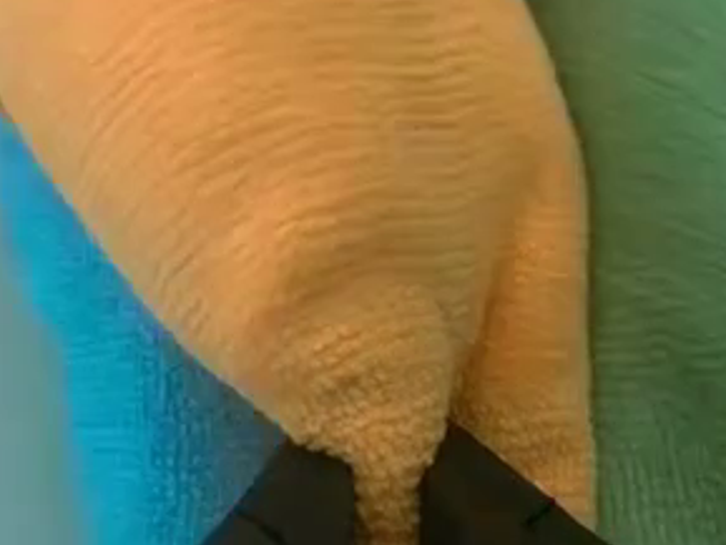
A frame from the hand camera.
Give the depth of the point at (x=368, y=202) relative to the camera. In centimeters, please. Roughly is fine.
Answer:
10
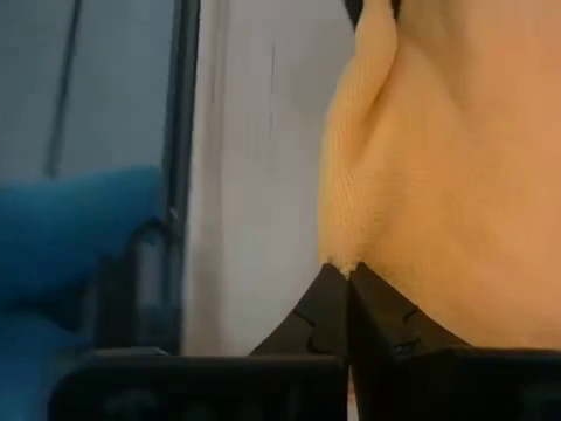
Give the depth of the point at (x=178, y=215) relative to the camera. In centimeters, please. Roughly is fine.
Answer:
22
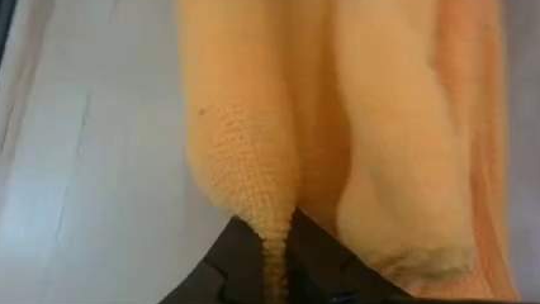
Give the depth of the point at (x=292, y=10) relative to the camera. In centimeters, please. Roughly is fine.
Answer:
14
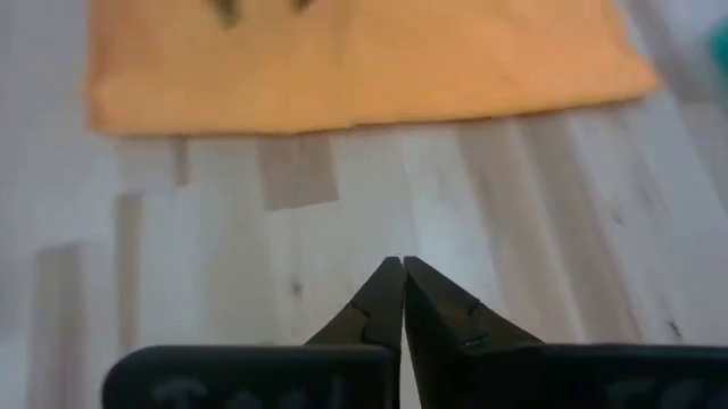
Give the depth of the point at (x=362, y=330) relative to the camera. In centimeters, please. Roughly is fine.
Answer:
6
